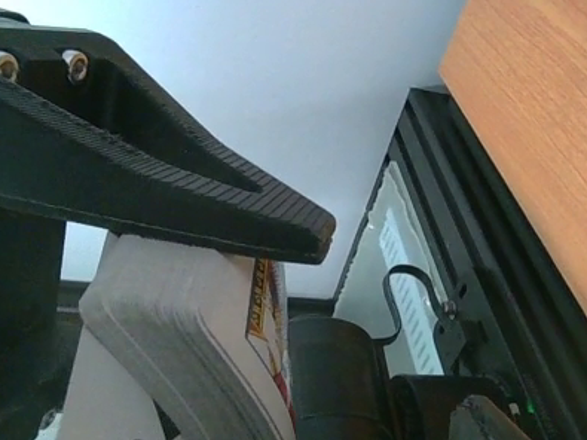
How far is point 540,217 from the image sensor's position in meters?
0.295

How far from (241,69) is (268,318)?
0.418m

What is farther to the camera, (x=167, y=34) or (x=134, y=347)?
(x=167, y=34)

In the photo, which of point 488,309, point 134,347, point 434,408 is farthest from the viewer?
point 488,309

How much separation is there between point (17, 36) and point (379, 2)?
1.287 ft

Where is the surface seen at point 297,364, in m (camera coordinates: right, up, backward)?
(0.002, -0.063, -0.255)

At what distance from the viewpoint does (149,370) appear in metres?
0.076

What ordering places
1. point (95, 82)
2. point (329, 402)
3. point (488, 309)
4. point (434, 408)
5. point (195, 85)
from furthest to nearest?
point (195, 85) > point (488, 309) > point (434, 408) > point (329, 402) > point (95, 82)

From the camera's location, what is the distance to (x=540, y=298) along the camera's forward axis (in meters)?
0.308

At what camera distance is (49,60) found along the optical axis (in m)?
0.111

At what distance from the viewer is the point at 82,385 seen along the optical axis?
72 millimetres

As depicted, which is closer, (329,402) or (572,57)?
(329,402)

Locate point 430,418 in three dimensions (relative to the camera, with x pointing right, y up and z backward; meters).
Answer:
(0.063, -0.091, -0.262)

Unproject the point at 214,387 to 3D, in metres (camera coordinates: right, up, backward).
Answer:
(-0.010, -0.022, -0.077)

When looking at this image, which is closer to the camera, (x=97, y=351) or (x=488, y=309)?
(x=97, y=351)

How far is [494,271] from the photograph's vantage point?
13.43 inches

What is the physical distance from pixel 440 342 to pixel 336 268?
0.940 ft

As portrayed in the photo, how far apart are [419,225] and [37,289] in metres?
0.343

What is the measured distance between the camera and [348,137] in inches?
21.23

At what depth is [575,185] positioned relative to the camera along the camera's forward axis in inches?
10.67

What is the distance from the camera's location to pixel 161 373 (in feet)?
0.252

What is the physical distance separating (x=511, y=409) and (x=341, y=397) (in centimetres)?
9.8
